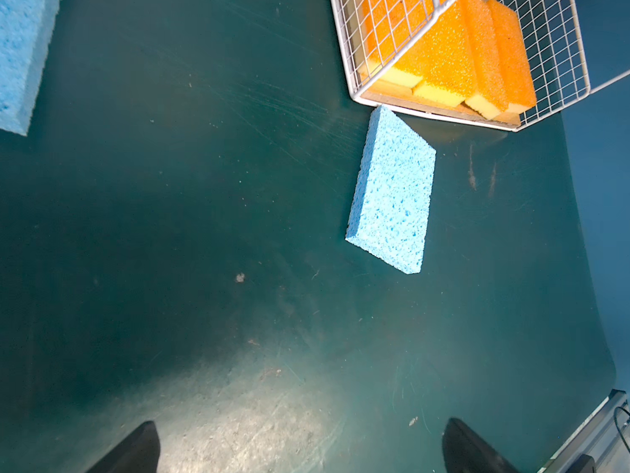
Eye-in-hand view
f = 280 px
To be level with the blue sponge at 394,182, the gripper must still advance 183mm.
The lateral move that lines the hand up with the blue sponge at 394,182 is 83mm to the right.
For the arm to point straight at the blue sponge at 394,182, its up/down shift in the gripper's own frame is 39mm up.
